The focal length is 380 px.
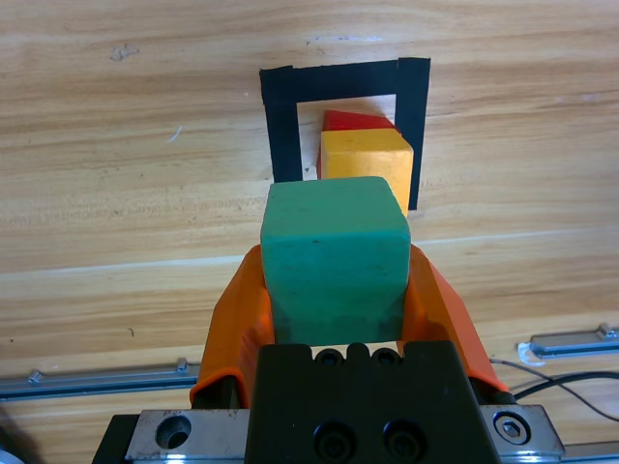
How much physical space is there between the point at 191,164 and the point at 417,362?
8.50 inches

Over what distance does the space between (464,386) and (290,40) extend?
20.7 cm

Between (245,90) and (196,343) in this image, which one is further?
(196,343)

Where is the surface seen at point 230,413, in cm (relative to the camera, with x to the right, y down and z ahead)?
(-1.6, 3.6, 7.7)

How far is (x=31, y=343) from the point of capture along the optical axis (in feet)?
1.08

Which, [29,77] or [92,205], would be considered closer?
[29,77]

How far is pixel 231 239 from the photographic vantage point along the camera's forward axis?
11.16 inches

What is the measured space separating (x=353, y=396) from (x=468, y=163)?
23.1cm

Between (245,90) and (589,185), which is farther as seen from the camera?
(589,185)

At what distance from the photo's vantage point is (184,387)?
1.122 ft

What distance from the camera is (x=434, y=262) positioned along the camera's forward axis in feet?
0.99

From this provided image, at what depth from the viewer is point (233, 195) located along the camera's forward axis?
0.872ft

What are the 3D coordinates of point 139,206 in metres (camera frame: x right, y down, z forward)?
(-0.119, -0.020, 0.267)

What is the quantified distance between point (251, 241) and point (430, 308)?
198 mm

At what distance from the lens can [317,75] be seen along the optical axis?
22.8cm

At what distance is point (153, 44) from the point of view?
216mm

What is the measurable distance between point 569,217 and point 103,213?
0.34 meters

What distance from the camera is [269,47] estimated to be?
0.720ft

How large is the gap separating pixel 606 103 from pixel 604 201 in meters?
0.08

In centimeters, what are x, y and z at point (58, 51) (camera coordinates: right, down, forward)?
(-14.3, -10.5, 21.6)

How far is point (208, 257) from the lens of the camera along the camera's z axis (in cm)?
29.1

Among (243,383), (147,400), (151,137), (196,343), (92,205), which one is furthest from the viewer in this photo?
(147,400)

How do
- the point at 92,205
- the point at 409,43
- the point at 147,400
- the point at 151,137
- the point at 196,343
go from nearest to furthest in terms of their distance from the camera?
the point at 409,43 → the point at 151,137 → the point at 92,205 → the point at 196,343 → the point at 147,400
